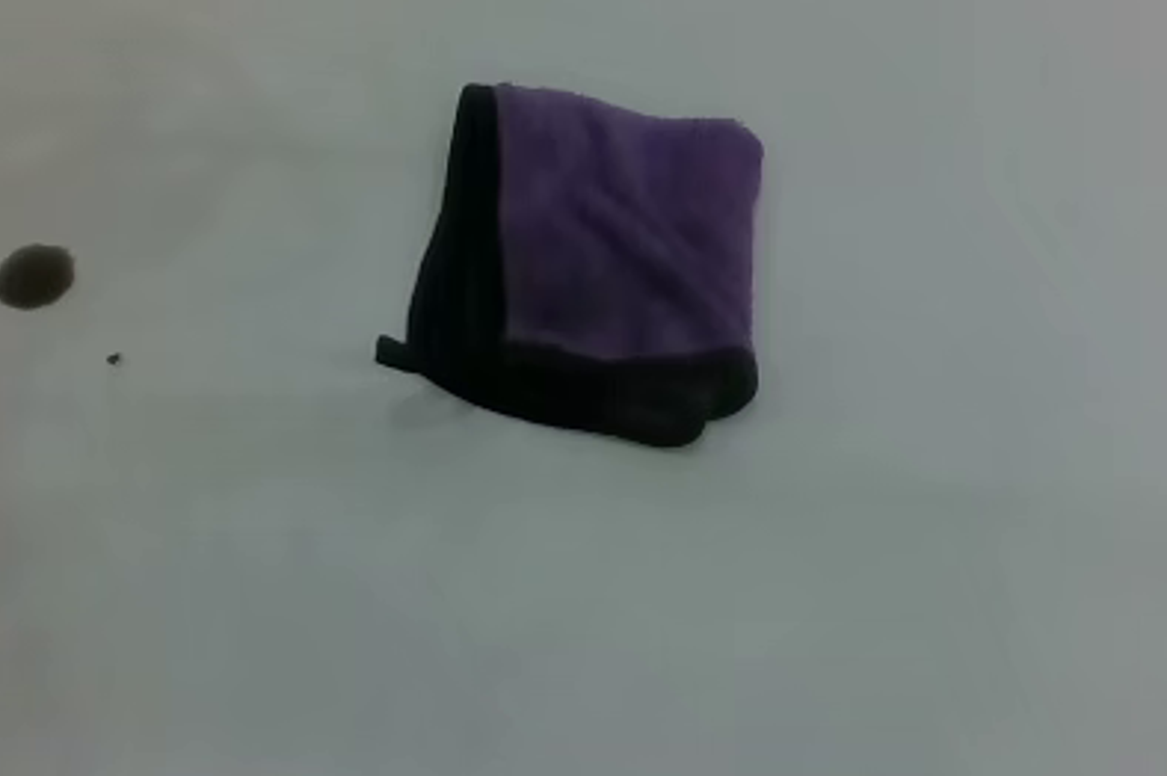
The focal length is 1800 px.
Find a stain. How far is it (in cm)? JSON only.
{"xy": [34, 279], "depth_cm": 59.5}
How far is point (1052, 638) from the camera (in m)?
0.529
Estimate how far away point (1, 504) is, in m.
0.551
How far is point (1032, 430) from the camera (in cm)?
56.7
